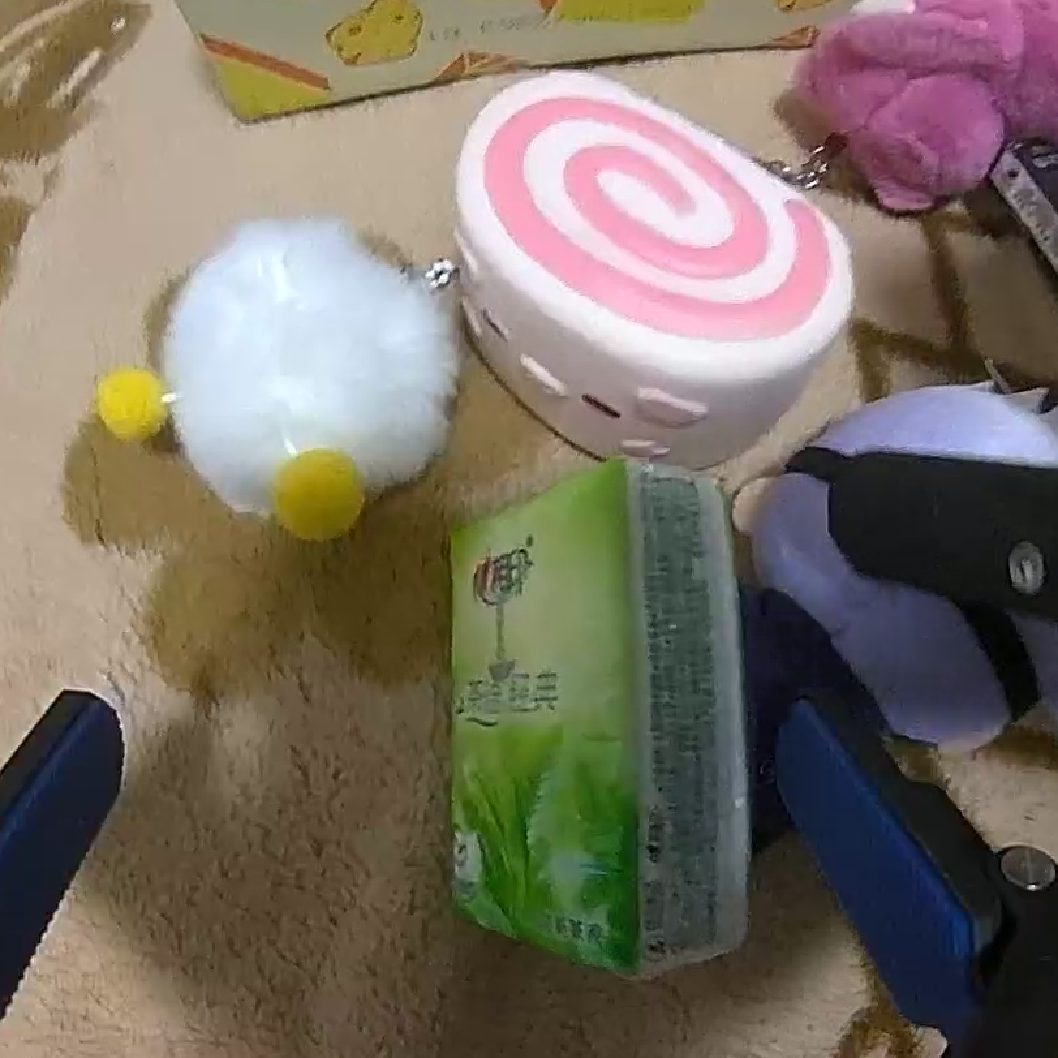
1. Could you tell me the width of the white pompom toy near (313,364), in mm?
61 mm.
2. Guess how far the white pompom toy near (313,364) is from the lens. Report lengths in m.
0.146 m.
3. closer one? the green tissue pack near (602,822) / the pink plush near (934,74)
The green tissue pack.
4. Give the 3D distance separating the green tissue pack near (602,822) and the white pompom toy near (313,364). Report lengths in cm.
9.3 cm.
